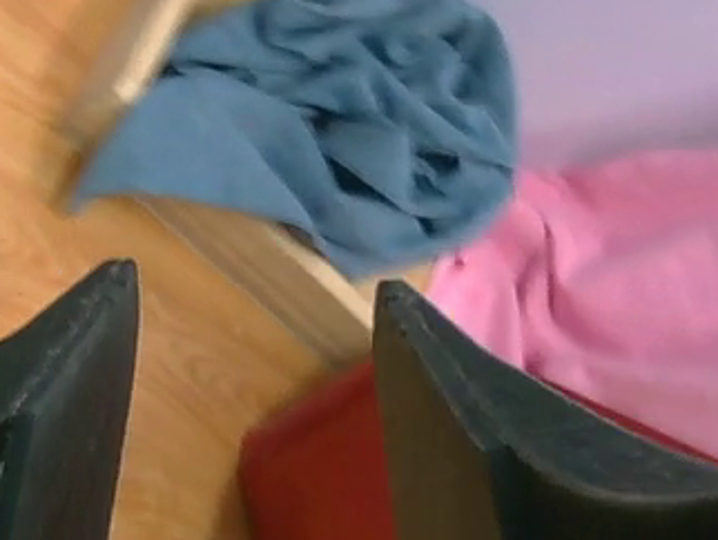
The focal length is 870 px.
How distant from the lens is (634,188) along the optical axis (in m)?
0.768

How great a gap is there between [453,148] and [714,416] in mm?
259

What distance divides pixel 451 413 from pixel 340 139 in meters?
0.450

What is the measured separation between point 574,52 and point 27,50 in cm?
43.5

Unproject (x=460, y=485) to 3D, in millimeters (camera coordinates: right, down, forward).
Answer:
(9, 20, 88)

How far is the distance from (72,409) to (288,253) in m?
0.384

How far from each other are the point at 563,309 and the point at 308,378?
29.0 cm

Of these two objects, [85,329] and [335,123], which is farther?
[335,123]

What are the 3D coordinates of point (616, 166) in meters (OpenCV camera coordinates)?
(0.220, -0.091, 0.776)

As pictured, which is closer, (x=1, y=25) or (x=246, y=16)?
(x=1, y=25)

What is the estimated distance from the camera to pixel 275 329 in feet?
1.756

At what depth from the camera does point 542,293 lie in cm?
76.2

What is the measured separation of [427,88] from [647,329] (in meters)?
0.291

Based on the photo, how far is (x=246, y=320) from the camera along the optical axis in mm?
517

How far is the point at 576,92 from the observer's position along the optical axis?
731 millimetres

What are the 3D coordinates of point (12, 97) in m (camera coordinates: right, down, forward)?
(-0.175, -0.087, 0.419)

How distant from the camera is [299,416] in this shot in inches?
19.16

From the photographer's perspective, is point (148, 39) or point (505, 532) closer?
point (505, 532)

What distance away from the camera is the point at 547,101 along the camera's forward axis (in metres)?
0.741

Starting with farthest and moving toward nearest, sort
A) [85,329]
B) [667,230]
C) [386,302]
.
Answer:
1. [667,230]
2. [386,302]
3. [85,329]

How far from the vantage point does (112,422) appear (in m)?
0.129

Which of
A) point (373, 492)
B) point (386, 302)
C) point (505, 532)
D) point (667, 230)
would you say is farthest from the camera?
point (667, 230)

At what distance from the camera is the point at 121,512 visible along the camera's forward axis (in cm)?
41.3
